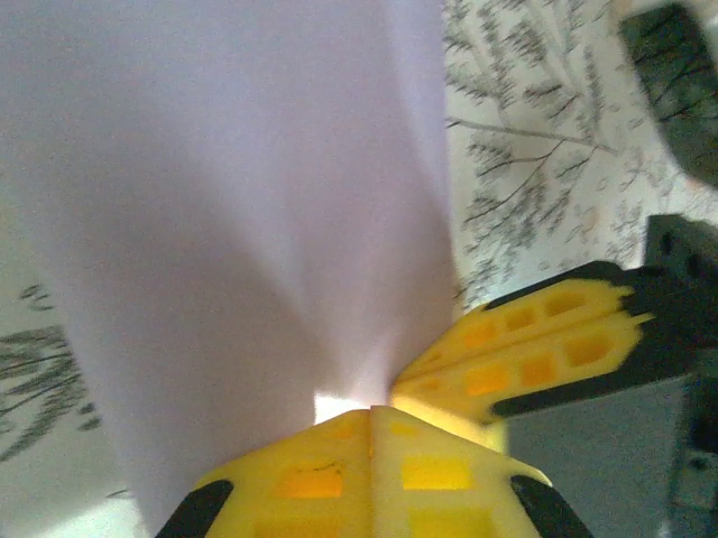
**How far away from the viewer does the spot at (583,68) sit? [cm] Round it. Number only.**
13

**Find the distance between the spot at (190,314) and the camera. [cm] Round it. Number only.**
8

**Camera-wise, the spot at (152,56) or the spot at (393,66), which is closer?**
spot at (152,56)

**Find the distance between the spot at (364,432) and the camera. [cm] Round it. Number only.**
8

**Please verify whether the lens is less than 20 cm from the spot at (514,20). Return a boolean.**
true

